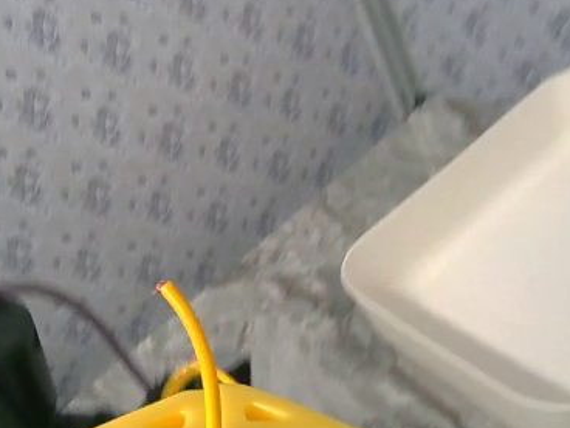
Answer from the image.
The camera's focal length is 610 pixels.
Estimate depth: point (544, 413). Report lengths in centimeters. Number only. 40.2
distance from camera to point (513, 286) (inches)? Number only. 22.6
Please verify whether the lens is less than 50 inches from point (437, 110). Yes
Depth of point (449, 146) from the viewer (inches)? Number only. 30.8
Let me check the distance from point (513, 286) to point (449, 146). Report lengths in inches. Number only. 10.0
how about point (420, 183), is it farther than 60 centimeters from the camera Yes
